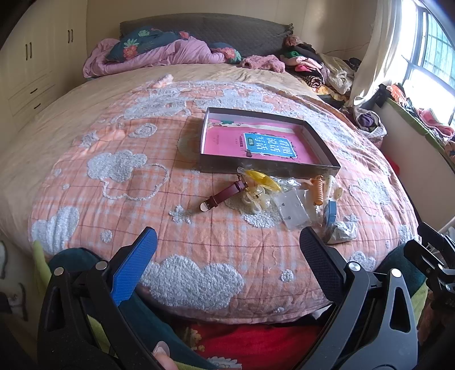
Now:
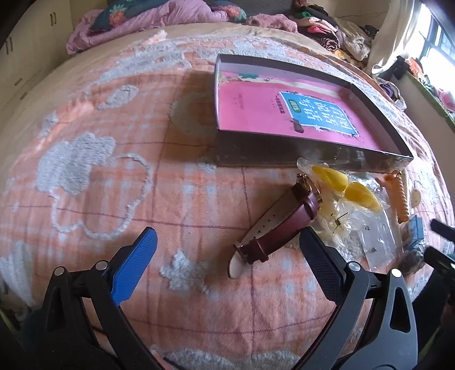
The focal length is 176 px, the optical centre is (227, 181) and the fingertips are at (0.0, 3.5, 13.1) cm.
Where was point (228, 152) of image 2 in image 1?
[205, 165]
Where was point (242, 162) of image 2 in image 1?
[212, 170]
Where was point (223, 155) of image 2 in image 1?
[202, 166]
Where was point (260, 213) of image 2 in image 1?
[217, 192]
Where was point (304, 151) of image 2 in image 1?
[246, 165]
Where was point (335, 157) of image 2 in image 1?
[268, 168]
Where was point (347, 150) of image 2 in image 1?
[275, 163]
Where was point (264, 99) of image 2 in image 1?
[232, 138]
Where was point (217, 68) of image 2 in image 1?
[206, 117]
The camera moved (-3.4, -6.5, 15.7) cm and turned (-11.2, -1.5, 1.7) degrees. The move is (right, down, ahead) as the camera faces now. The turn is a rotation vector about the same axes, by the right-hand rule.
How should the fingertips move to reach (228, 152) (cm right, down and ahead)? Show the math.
Same point in image 1: (205, 165)
Lens distortion: too large to triangulate
Depth by eye: about 14.2 cm
Right of the camera = (x - centre x) * depth / focal length = (228 - 227) * 14.2 / 176 = 0.1 cm
Down from the camera = (y - centre y) * depth / focal length = (152 - 181) * 14.2 / 176 = -2.3 cm
From the fingertips = (right, down, depth) - fingertips = (0.1, -2.3, 14.2) - (0.0, 3.5, 13.1) = (0.1, -5.8, 1.1) cm
Between the fingers? no
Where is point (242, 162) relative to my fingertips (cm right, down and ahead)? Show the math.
Same point in image 1: (212, 170)
Lens distortion: small
Corrected for the turn = (212, 170) rotated by (11.2, 1.5, -1.7) degrees = (215, 135)
Shift in x = 215 - 242 = -27 px
Pixels from centre = 215 - 227 = -12 px
Depth = (focal length * move right - pixels from centre * move ahead) / shift = (176 * (-3.4) - (-12) * 15.7) / (-27) = (-598.4 - (-188.4)) / (-27) = -410 / (-27) = 15.2 cm
Right of the camera = (x - centre x) * depth / focal length = (242 - 227) * 15.2 / 176 = 1.3 cm
Down from the camera = (y - centre y) * depth / focal length = (162 - 181) * 15.2 / 176 = -1.6 cm
From the fingertips = (right, down, depth) - fingertips = (1.3, -1.6, 15.2) - (0.0, 3.5, 13.1) = (1.3, -5.1, 2.1) cm
Between the fingers? no
